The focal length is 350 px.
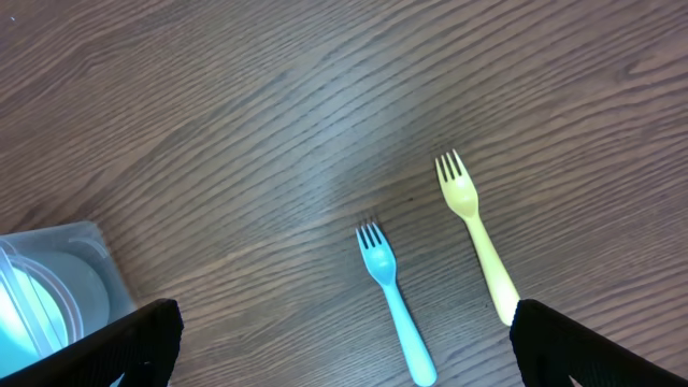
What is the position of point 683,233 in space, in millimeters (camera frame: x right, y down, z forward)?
(279, 34, 282)

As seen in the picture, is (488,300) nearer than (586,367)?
No

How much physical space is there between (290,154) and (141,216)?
0.15 meters

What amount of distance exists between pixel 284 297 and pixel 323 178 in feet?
0.37

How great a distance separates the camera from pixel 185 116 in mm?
301

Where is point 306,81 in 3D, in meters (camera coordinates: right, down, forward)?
(-0.028, -0.092, 0.289)

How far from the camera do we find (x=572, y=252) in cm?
29.1

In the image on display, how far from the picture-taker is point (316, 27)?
28.2 centimetres

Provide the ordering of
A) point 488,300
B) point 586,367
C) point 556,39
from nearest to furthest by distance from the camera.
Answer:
point 586,367, point 556,39, point 488,300

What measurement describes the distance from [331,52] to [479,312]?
0.26 m

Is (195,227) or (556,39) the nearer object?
(556,39)

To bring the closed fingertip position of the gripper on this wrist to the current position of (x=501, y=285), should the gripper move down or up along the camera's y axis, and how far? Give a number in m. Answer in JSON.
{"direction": "down", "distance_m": 0.043}

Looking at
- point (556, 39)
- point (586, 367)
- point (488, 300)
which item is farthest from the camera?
point (488, 300)

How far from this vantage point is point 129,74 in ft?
0.98

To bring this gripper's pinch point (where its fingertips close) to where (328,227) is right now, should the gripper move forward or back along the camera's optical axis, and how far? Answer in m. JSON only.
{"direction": "forward", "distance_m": 0.209}

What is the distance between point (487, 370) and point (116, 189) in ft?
1.22

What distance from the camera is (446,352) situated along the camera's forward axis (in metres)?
0.31

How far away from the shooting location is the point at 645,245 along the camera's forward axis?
0.29 metres

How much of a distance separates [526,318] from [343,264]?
22.6cm

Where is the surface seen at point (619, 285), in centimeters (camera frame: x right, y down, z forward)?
(23.6, 7.9, 29.2)

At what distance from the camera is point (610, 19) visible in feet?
0.87

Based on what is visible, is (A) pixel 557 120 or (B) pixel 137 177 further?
(B) pixel 137 177

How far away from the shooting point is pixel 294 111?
29.3 cm

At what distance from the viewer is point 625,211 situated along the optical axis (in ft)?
0.93

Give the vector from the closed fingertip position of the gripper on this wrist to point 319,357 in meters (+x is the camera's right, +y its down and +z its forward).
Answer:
(-0.019, 0.118, 0.226)

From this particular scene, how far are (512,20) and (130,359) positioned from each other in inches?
12.41

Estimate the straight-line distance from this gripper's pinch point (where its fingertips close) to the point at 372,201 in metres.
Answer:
0.21
